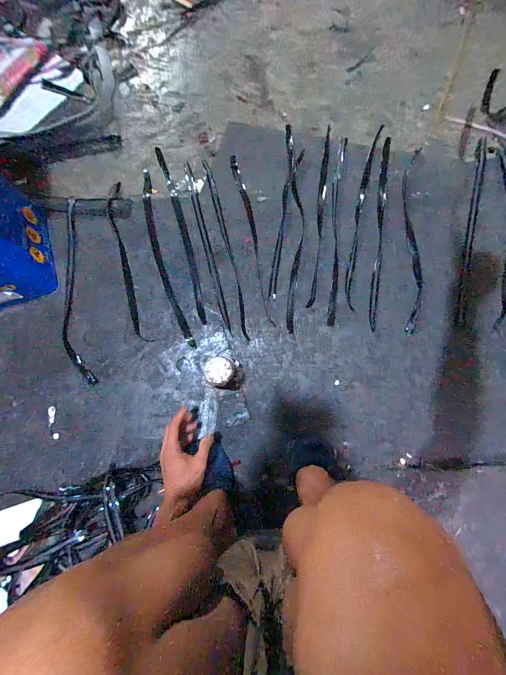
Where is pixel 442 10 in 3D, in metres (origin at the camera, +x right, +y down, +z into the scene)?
(0.513, -0.884, 0.722)

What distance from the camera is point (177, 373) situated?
23.88 inches

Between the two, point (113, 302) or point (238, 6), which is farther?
point (238, 6)

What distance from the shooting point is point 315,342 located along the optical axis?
61.3 centimetres

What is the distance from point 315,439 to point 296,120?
808 millimetres

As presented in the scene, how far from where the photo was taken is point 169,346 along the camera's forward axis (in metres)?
0.613

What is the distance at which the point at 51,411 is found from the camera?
58.2 centimetres

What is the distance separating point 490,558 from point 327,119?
3.449 ft

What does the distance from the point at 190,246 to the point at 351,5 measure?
34.23 inches

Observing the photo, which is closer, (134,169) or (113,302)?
(113,302)

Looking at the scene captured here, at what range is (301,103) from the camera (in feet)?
2.372

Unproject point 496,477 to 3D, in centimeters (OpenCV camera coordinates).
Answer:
(47.0, 27.0, 51.5)

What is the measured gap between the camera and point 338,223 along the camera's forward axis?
637 mm

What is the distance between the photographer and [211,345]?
2.030ft

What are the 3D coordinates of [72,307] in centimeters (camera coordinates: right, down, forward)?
(-41.7, -7.0, 61.6)

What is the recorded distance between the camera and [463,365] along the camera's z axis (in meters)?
0.569

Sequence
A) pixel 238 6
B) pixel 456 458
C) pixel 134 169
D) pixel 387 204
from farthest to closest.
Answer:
pixel 238 6
pixel 134 169
pixel 387 204
pixel 456 458

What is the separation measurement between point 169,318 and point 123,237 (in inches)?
9.09

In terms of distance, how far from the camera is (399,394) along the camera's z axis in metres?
0.586

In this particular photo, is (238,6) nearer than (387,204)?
No

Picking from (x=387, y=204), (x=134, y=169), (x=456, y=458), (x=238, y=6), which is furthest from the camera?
(x=238, y=6)

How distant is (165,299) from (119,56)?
0.729 m

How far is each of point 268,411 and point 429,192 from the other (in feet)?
2.067
